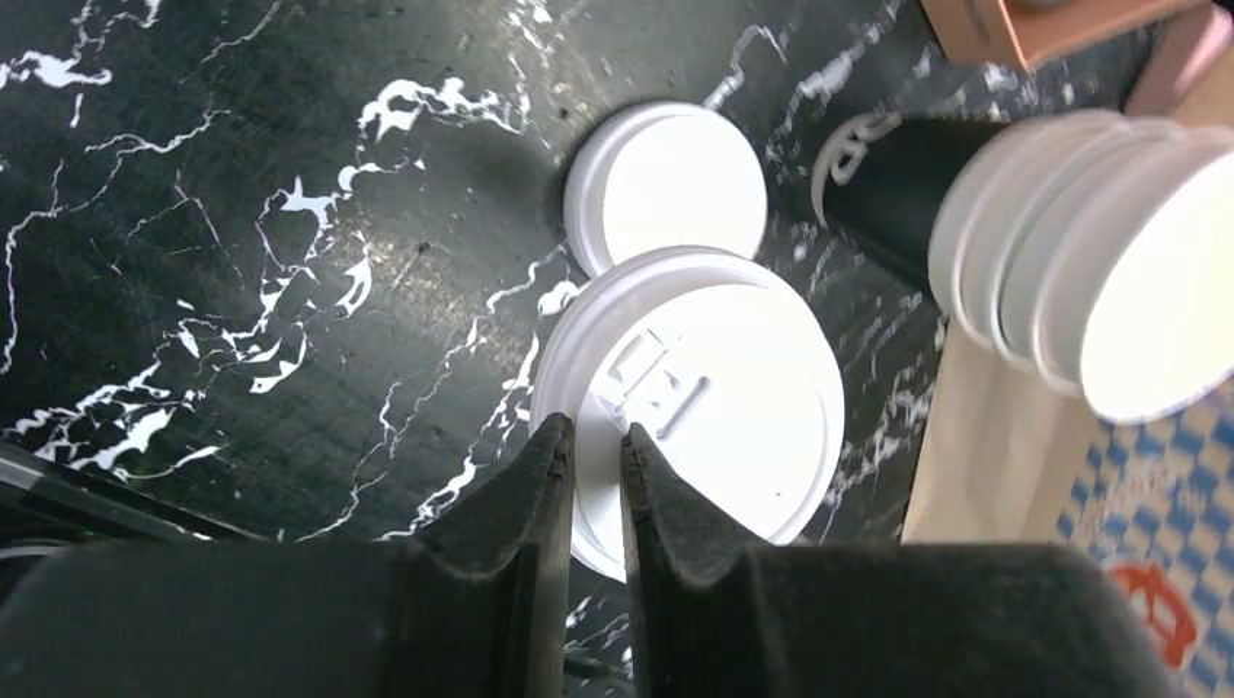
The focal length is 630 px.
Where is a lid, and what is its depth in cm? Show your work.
Pixel: (665, 188)
Endpoints: (567, 196), (762, 174)
Apparent size = √((762 - 567)² + (196 - 174)²) = 196 px
Physical size ≈ 8.8 cm
Distance = focal length · physical size / apparent size = 630 · 8.8 / 196 = 28.3 cm
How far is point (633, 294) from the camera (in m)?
0.15
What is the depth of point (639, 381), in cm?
14.7
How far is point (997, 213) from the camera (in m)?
0.20
